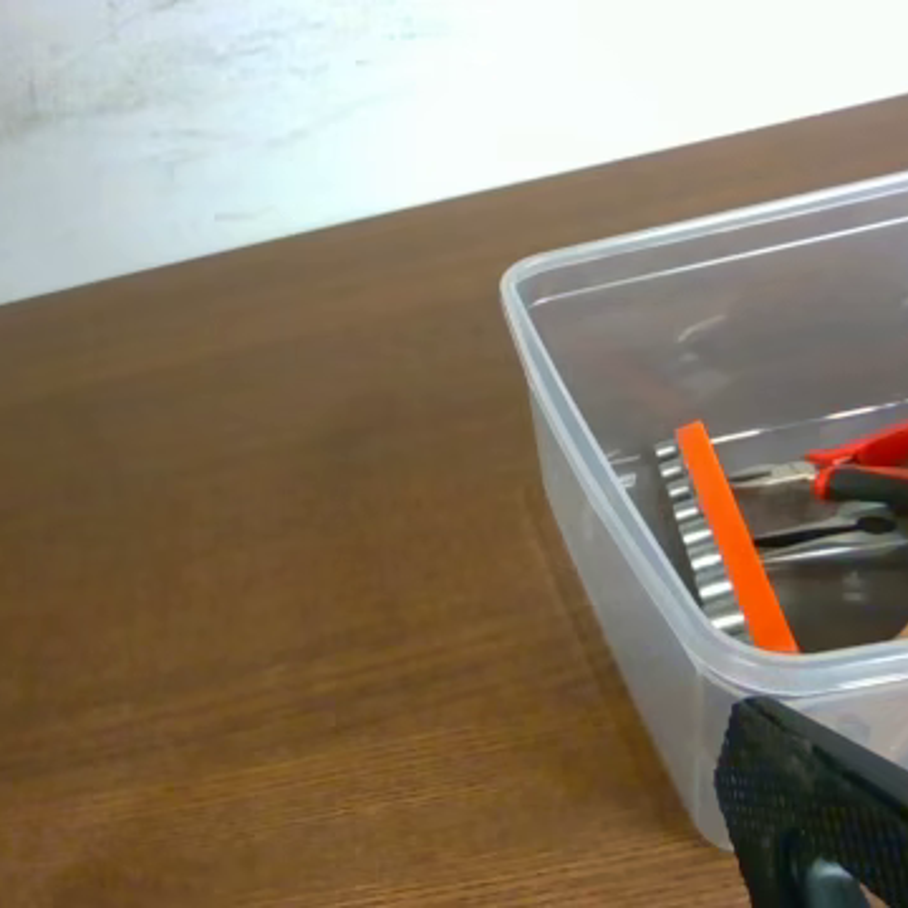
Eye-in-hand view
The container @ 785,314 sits 30.8 cm from the camera.
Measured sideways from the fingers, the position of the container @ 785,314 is 17.0 cm to the right.
